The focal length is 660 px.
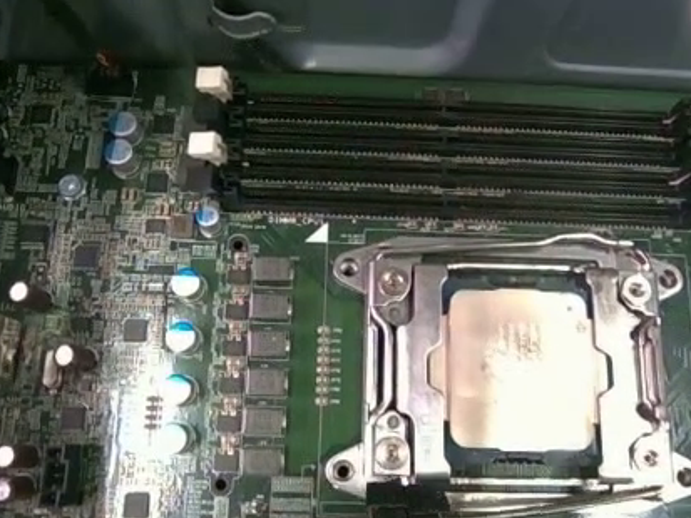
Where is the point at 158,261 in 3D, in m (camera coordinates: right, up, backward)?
(-0.054, -0.001, -0.194)

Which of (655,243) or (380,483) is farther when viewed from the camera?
(655,243)

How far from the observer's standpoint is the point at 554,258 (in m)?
0.19

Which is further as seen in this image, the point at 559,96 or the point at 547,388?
the point at 559,96

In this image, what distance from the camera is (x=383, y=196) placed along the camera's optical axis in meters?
0.20

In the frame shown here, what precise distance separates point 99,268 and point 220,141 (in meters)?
0.05

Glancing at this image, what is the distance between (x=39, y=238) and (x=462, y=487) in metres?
0.14

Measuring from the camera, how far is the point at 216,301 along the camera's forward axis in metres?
0.19

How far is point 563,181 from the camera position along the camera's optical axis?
199 millimetres

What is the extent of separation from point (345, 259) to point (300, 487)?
64mm

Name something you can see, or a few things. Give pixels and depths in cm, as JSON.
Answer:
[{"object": "cpu", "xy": [526, 360], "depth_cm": 18.0}, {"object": "motherboard", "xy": [84, 253], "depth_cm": 19.4}]

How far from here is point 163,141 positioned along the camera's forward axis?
0.20 meters

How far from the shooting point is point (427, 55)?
205 mm

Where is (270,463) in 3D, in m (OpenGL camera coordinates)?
(-0.020, -0.054, -0.173)

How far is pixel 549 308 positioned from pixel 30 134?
0.16 m

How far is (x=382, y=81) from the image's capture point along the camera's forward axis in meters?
0.21

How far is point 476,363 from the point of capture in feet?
0.59
